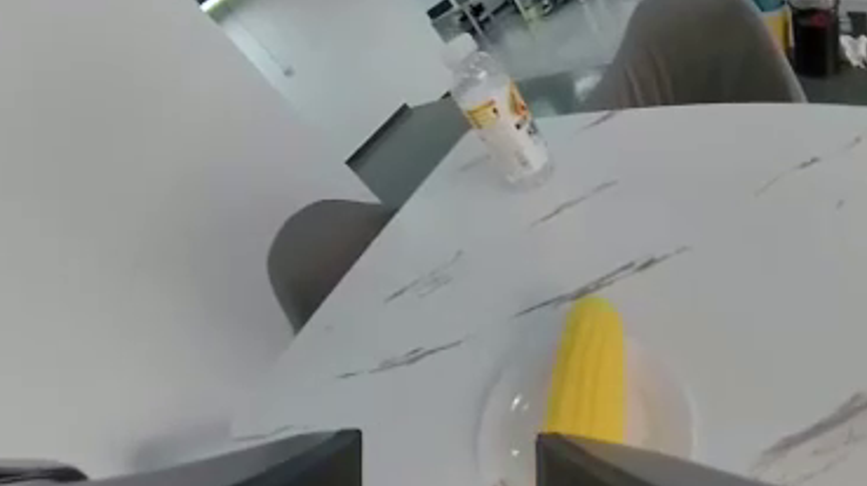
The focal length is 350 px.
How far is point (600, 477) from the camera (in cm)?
6.4
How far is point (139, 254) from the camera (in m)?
0.796
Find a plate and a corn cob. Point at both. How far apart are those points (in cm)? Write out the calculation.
Plate: at (511, 423), depth ≈ 25.8 cm
Corn cob: at (588, 367), depth ≈ 20.7 cm
Difference across the image ≈ 7.0 cm
Depth difference = 25.8 − 20.7 = 5.1 cm
Total distance = √(difference across the image² + depth difference²) = √(7.0² + 5.1²) = 8.7 cm
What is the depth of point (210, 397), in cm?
90.1
